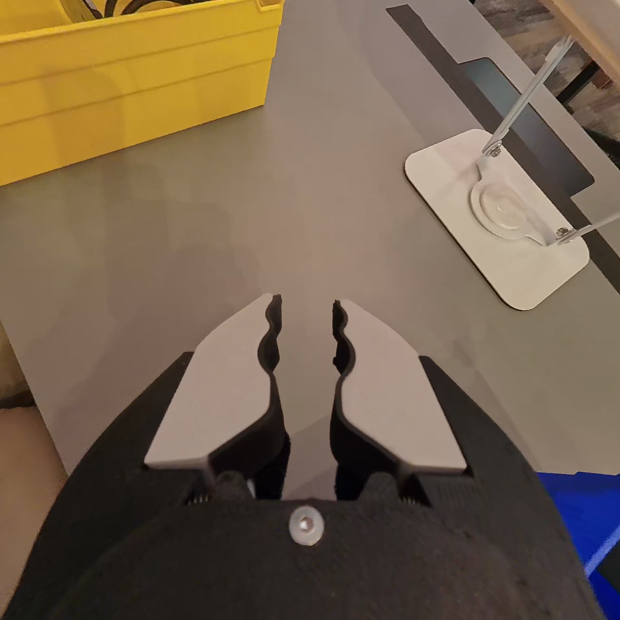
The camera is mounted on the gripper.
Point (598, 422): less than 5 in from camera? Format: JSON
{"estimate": false}
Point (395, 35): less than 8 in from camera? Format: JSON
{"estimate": false}
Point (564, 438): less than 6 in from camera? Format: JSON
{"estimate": false}
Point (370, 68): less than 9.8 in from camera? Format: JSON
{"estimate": false}
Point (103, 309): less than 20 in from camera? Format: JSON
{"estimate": true}
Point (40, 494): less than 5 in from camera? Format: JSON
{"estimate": false}
